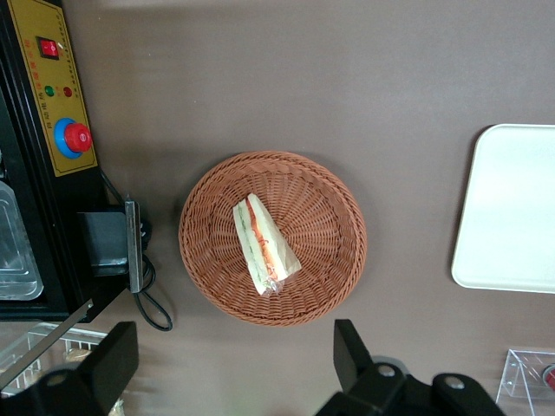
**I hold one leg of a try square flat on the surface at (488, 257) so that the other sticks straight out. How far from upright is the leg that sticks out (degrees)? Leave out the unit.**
1

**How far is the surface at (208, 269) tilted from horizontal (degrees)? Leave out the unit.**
57

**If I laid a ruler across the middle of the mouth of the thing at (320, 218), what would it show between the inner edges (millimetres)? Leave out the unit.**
274

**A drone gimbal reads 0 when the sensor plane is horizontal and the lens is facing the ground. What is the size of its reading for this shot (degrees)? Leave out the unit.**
18

